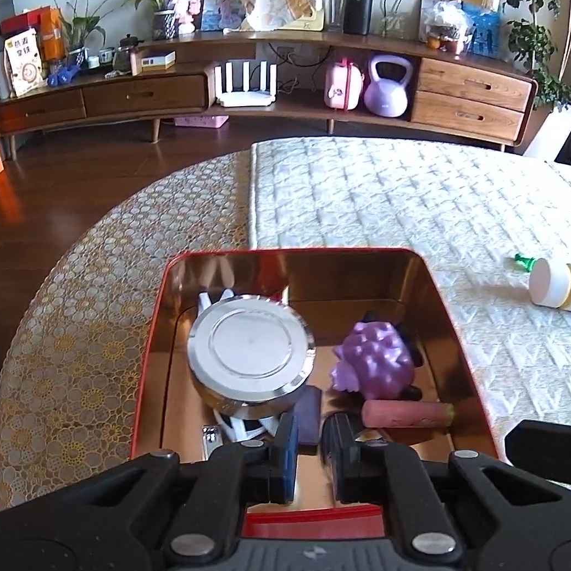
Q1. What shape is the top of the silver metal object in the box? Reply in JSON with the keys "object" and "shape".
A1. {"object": "silver metal object", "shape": "round"}

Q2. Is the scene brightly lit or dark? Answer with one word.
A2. Bright

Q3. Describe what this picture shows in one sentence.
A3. A black gripper is positioned over an open red-rimmed box of assorted small items on a cloth-covered table, with a long wooden cabinet in the background.

Q4. How far should the jaws open to grab the toy at <373, 358>? Roughly is fine. Use a full sentence.
A4. In reality, the toy at <373, 358> is 2 inches wide.

